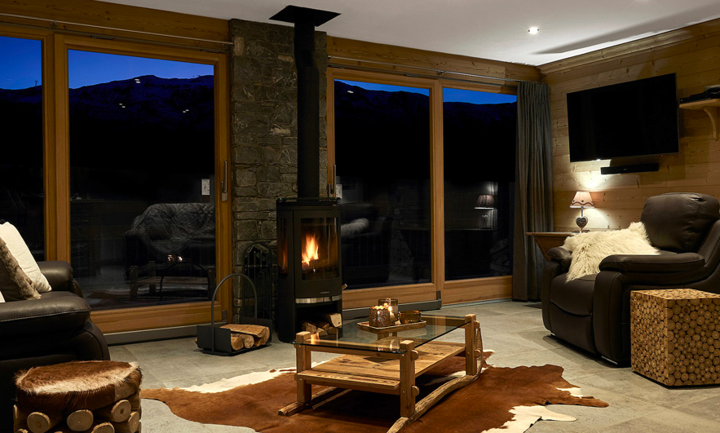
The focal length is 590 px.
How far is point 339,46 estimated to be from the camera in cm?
538

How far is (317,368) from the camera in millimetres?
2930

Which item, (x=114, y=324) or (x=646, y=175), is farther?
(x=646, y=175)

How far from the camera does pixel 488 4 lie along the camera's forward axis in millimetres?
4531

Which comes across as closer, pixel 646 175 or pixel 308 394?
pixel 308 394

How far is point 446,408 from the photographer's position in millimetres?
2879

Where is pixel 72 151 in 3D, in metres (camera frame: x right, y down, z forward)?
(-2.12, -0.48, 4.36)

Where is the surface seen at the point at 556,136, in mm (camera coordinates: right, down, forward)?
(2145, -872, 6453)

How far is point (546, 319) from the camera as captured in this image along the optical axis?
4.39 metres

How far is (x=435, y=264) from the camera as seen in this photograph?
5973 millimetres

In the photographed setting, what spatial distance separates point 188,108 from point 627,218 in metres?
4.19

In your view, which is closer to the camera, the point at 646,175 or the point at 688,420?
the point at 688,420

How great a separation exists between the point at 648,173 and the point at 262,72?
366 centimetres

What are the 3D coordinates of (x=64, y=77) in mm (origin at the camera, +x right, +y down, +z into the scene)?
(-2145, -1010, 4285)

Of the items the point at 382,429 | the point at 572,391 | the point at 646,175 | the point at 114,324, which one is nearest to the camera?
the point at 382,429

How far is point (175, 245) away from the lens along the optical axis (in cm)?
478

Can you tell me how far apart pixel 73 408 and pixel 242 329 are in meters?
2.30

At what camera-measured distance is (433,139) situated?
5.98m

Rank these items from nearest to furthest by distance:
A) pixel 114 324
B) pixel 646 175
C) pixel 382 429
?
pixel 382 429 → pixel 114 324 → pixel 646 175

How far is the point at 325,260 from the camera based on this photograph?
177 inches

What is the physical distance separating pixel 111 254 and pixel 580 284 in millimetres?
3414

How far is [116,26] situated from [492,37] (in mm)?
3192

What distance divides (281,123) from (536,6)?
2220mm
